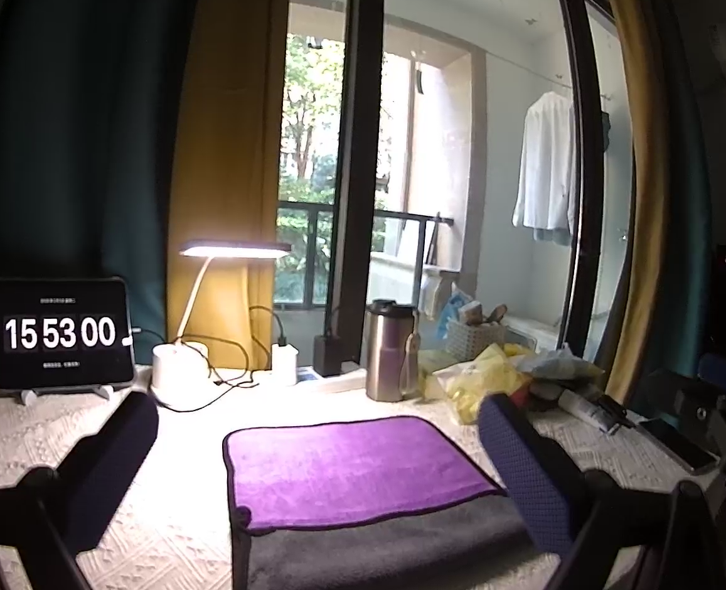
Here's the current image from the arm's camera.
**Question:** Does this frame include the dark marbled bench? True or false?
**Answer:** False.

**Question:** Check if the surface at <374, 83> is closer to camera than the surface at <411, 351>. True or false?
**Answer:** False.

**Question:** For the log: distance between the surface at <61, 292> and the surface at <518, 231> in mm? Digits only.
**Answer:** 2651

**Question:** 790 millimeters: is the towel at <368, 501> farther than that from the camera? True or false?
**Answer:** False.

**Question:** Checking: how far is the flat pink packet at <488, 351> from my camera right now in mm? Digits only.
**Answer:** Can't see any flat pink packet.

